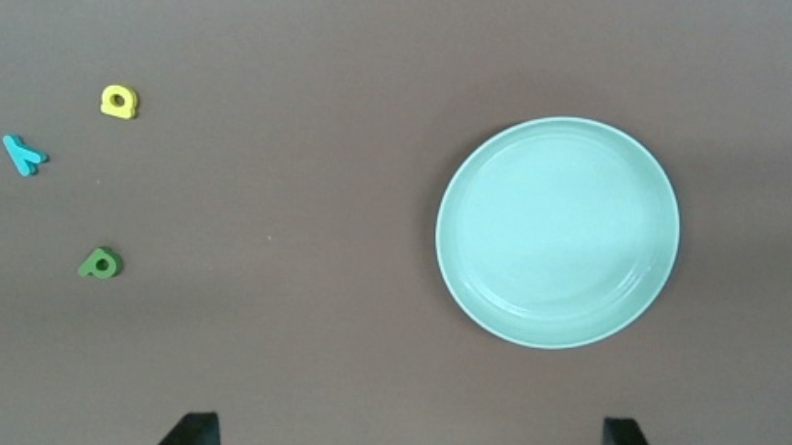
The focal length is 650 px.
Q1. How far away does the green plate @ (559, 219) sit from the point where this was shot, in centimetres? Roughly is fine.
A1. Approximately 54 cm.

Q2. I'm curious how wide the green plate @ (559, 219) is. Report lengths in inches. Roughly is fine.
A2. Approximately 8 in.

